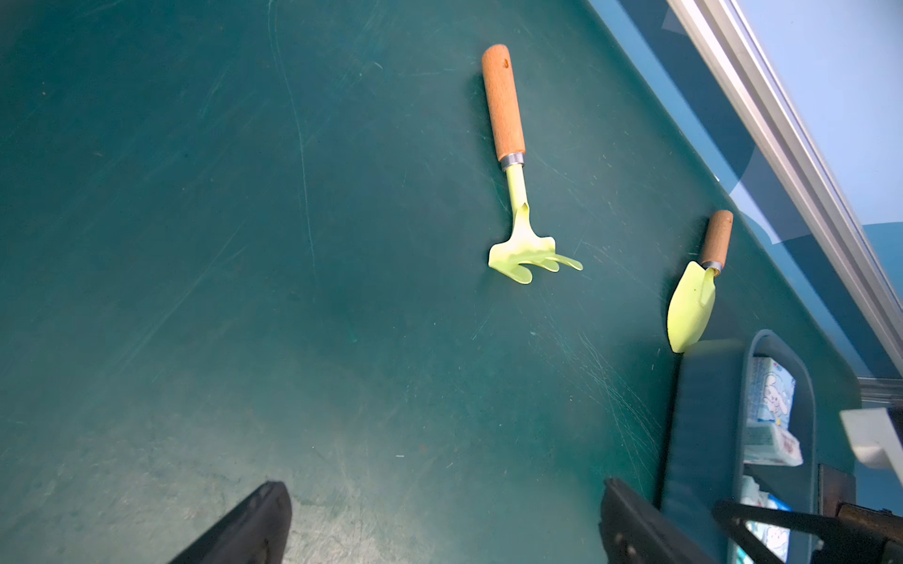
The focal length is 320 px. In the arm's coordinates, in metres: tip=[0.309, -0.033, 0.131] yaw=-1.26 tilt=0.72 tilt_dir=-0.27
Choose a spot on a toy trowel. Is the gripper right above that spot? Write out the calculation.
Toy trowel: at (694, 294)
Spot straight below the gripper: (364, 408)
Gap right in the picture: about 0.350 m
Gap up in the picture: about 0.087 m
Picture right, in the arm's axes = (cos(yaw), sin(yaw)) = (cos(-1.26), sin(-1.26)) = (0.306, -0.952)
Picture up, in the arm's axes = (-sin(yaw), cos(yaw)) = (0.952, 0.306)
Move = gap right * picture right + gap up * picture up = 0.350 * (0.306, -0.952) + 0.087 * (0.952, 0.306) = (0.190, -0.307) m
New position = tip + move = (0.309, -0.033) + (0.190, -0.307) = (0.499, -0.340) m
Length of the move = sqrt(0.190^2 + (-0.307)^2) = 0.361 m
Lined up (within 0.02 m)? 0.361 >= 0.02, so no
